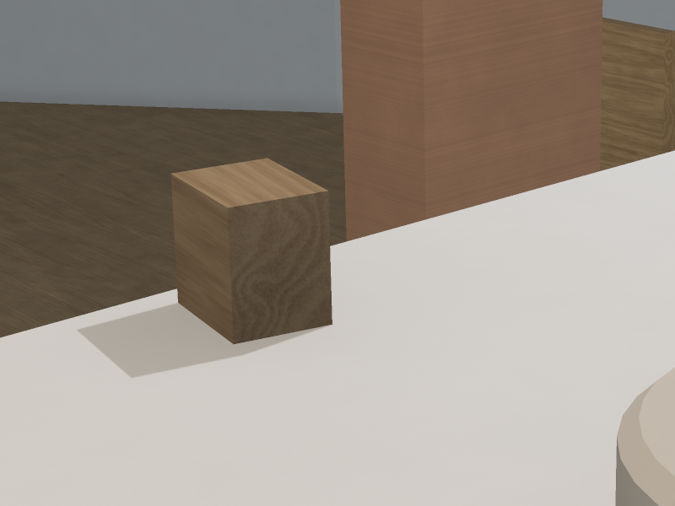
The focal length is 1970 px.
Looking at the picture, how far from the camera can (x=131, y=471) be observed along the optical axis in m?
0.439

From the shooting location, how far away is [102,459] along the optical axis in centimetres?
44.6

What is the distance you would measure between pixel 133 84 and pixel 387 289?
355.0 cm

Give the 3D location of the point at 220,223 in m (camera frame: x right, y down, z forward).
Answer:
(-0.030, -0.008, 0.507)

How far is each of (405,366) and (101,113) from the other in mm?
3573

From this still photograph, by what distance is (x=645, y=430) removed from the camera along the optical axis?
36.6cm

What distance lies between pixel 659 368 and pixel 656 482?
14.2 centimetres

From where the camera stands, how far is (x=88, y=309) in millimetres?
2894

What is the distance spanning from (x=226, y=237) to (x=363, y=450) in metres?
0.083

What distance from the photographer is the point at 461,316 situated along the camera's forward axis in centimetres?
52.8

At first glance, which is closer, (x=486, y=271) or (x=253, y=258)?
(x=253, y=258)

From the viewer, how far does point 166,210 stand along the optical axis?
3.361 m

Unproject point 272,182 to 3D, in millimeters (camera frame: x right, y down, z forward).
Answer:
(-17, -19, 522)

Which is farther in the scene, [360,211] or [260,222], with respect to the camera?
[360,211]

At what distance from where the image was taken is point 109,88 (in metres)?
4.071

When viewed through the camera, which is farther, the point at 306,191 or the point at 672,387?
the point at 306,191

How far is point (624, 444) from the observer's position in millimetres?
368
